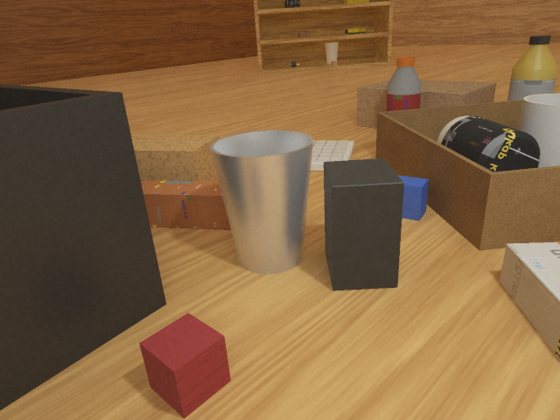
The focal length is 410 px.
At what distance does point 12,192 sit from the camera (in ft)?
0.77

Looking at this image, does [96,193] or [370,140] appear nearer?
[96,193]

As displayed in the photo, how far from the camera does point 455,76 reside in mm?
1497

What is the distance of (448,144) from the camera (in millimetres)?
537

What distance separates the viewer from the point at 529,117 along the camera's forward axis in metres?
0.49

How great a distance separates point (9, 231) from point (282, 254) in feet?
0.67

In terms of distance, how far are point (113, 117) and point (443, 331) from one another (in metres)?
0.27

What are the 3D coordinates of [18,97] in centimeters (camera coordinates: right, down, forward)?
(-21.7, -9.4, 34.4)

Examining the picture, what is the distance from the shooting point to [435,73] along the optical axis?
1.60 meters

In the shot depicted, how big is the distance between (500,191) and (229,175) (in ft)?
0.78

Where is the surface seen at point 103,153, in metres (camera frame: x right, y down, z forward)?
(-0.115, -0.037, 0.271)

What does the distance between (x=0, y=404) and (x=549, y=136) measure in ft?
1.87

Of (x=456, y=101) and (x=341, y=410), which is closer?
(x=341, y=410)

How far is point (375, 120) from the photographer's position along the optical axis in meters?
0.85

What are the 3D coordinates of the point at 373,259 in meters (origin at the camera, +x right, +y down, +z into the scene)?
(0.074, 0.039, 0.331)

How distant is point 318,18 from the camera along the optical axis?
2207 millimetres

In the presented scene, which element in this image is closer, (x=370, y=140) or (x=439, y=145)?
(x=439, y=145)

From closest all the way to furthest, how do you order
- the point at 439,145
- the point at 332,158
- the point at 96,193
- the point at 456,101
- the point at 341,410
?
the point at 341,410, the point at 96,193, the point at 439,145, the point at 332,158, the point at 456,101

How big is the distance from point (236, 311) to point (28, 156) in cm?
18.0

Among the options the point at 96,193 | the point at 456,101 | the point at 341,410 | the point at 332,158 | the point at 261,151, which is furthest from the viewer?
the point at 456,101

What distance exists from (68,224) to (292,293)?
17.7 cm

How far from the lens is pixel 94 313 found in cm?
29.0

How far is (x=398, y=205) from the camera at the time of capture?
1.023ft
